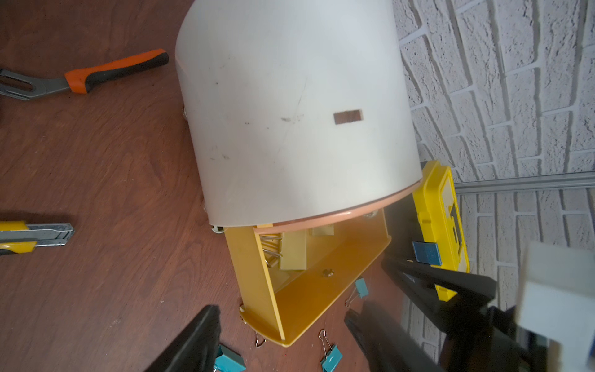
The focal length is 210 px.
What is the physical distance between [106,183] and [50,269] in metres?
0.093

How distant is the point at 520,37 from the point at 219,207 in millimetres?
552

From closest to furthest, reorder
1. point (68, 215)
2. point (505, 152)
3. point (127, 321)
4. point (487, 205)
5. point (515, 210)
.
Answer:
1. point (68, 215)
2. point (127, 321)
3. point (505, 152)
4. point (515, 210)
5. point (487, 205)

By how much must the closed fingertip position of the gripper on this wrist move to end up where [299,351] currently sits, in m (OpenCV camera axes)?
(0.012, 0.251, 0.321)

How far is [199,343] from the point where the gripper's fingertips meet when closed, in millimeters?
40

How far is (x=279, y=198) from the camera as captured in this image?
0.147m

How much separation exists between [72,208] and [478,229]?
38.56 inches

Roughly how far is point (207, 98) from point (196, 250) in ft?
0.703

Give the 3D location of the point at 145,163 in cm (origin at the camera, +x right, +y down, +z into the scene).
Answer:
(-19.0, -3.3, 26.7)

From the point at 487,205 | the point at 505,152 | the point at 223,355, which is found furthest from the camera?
the point at 487,205

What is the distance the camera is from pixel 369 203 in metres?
0.148

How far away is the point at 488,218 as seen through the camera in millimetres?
687

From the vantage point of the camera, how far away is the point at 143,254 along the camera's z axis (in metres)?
0.261

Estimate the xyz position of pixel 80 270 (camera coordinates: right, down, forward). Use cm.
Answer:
(-23.0, 8.1, 22.4)

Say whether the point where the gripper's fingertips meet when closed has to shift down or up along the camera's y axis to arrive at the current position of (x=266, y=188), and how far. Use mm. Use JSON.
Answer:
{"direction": "up", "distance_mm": 52}

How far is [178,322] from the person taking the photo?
28.1 centimetres

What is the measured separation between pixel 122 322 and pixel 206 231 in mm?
131

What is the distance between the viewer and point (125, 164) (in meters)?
0.254

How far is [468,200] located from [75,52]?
1.014 meters

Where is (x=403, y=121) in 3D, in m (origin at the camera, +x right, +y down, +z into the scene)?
(0.094, -0.056, 0.180)

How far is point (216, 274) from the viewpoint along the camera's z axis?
0.318 metres

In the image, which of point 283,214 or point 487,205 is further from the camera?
point 487,205

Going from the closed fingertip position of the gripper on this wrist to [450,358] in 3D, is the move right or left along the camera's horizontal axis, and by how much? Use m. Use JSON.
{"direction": "right", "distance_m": 0.108}

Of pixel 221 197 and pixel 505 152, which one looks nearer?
pixel 221 197

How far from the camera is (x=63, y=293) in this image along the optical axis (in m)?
0.215

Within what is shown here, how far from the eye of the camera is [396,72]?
0.179 metres

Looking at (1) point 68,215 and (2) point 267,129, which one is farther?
(1) point 68,215
